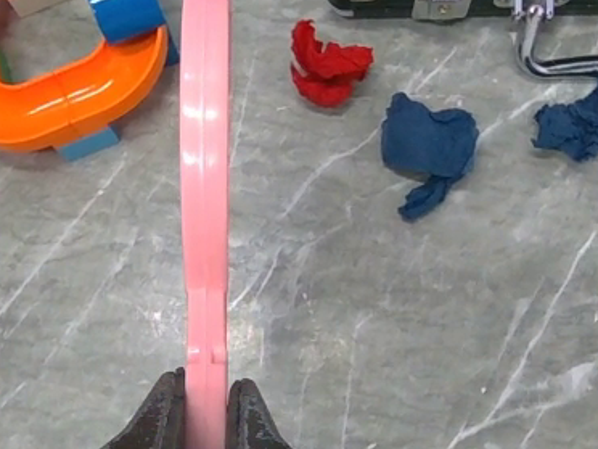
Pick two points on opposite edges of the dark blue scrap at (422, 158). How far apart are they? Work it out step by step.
True size ≈ 5.7 cm
Edge pixels: (406, 219), (436, 111)
Size in pixels = √((436 − 406)² + (219 − 111)²) = 112 px
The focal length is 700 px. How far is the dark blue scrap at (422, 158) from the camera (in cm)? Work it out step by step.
Depth = focal length × true size / size in pixels = 700 × 5.7 / 112 = 35.6 cm
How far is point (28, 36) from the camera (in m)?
0.406
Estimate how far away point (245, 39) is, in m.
0.391
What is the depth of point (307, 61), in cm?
35.7
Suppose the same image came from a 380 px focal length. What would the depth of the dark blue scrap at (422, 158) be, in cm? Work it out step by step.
Depth = focal length × true size / size in pixels = 380 × 5.7 / 112 = 19.3 cm
